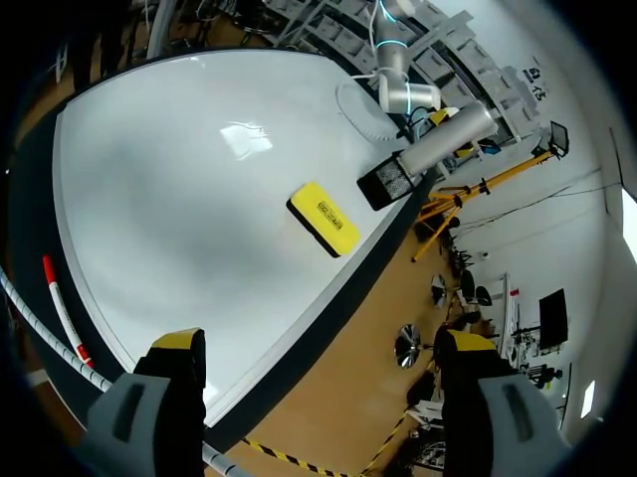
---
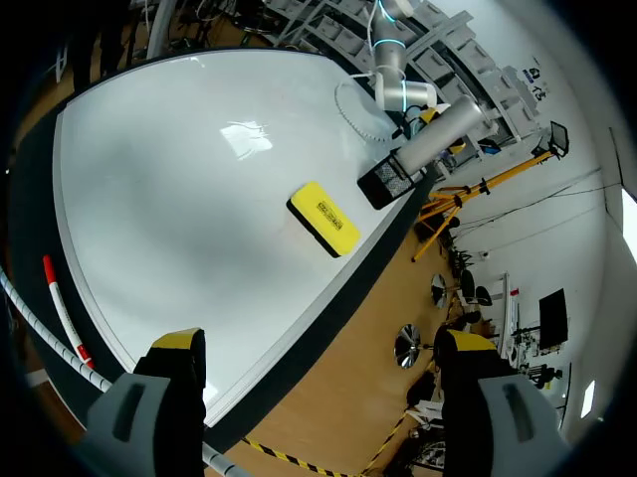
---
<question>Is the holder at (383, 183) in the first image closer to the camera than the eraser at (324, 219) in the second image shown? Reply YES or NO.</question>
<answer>NO</answer>
